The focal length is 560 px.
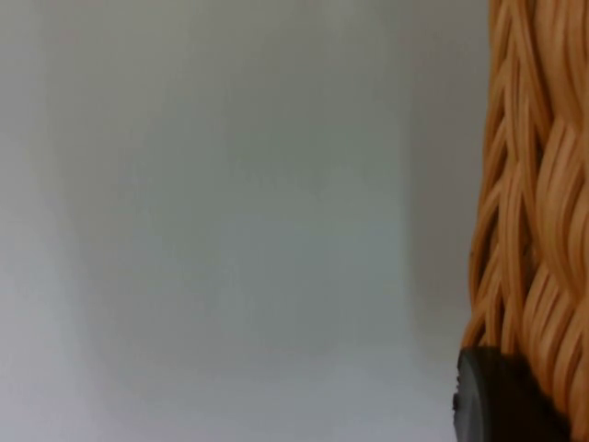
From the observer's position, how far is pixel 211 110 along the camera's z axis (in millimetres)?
216

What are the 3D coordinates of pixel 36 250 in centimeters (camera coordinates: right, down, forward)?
(-9.4, 0.7, 20.6)

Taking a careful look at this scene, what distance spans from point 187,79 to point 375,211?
0.320 ft

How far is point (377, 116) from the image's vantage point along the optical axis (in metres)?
0.240

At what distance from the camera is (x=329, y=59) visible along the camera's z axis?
8.94 inches

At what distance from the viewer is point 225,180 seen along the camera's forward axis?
0.734 ft

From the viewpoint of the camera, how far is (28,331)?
211 mm

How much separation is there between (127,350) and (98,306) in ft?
0.071

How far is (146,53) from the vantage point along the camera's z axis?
204 mm

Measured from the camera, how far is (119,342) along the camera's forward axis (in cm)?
22.3

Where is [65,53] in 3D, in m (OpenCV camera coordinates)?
(-0.080, -0.061, 0.195)

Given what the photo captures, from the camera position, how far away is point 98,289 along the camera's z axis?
216mm

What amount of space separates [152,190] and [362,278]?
0.330ft

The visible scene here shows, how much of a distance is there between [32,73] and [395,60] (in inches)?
5.45

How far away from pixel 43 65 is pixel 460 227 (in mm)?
187

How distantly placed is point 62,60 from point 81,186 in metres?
0.044

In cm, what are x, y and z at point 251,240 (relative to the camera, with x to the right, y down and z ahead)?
(-1.9, 0.4, 23.3)

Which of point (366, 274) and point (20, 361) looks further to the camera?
point (366, 274)

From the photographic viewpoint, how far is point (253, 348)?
0.244m

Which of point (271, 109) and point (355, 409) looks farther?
point (355, 409)

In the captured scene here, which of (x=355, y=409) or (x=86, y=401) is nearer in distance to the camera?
(x=86, y=401)
